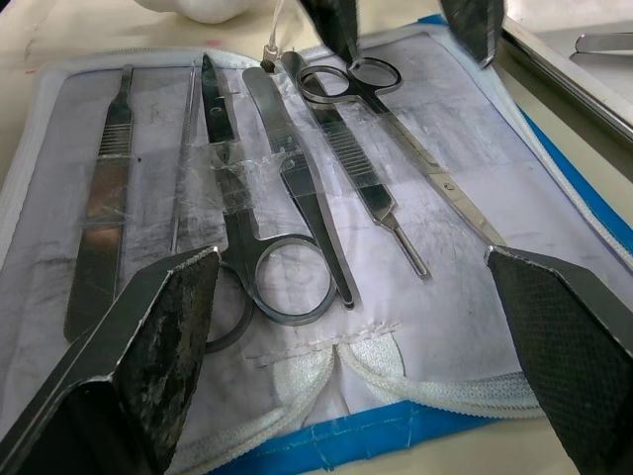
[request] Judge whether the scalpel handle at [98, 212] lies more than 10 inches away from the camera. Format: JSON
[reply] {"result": false}
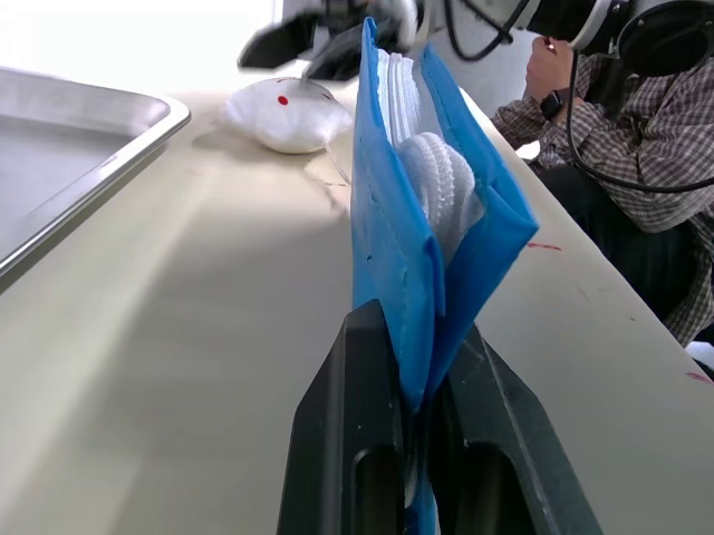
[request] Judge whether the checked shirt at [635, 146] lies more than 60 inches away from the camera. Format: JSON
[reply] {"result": false}
